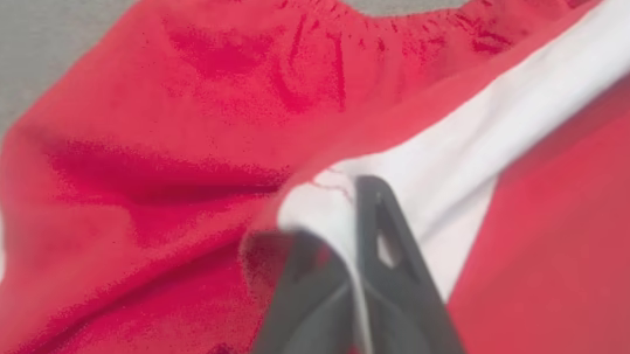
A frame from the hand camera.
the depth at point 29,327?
~6.4 in.

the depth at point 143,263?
~6.8 in.

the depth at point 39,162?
~7.2 in.

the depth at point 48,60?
~9.3 in.

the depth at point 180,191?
~7.4 in.

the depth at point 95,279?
~6.7 in.

